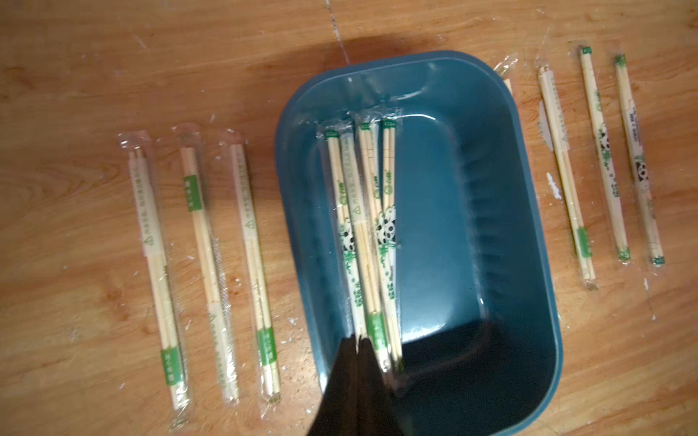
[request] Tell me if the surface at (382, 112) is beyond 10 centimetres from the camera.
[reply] Yep.
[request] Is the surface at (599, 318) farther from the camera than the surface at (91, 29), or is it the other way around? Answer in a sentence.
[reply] The more distant is the surface at (599, 318).
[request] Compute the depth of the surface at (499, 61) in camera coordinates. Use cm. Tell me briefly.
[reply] Roughly 23 centimetres.
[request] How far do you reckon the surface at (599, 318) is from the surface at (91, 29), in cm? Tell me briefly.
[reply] Estimated: 52 centimetres.
